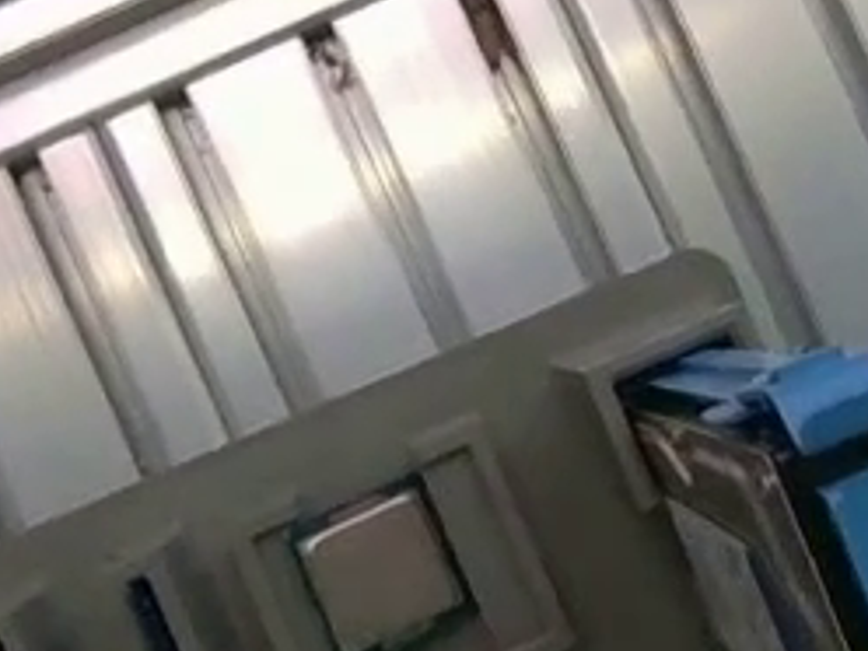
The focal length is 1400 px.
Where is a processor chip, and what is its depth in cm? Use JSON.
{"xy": [369, 565], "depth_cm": 32.4}
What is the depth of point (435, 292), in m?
0.35
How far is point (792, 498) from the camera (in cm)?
18.9
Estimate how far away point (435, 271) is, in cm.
34.7
